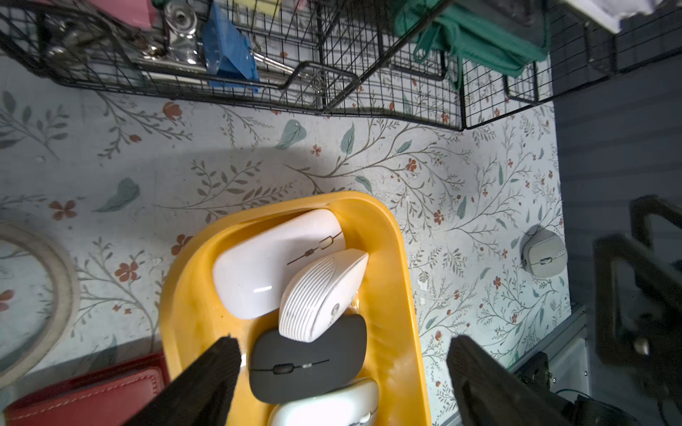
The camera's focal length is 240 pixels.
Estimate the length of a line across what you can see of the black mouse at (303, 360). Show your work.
Actual size ≈ 10.4 cm
Edge pixels: (249, 371), (365, 349)
Apparent size = √((365 − 249)² + (371 − 349)²) = 118 px
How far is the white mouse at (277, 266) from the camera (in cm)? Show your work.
Actual size ≈ 10.6 cm
Edge pixels: (218, 294), (343, 236)
Apparent size = √((343 − 218)² + (294 − 236)²) = 138 px
Distance = focal length × actual size / apparent size = 240 × 10.6 / 138 = 18.4 cm
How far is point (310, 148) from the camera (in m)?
0.225
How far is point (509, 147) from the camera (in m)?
0.390
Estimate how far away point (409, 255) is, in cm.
28.3
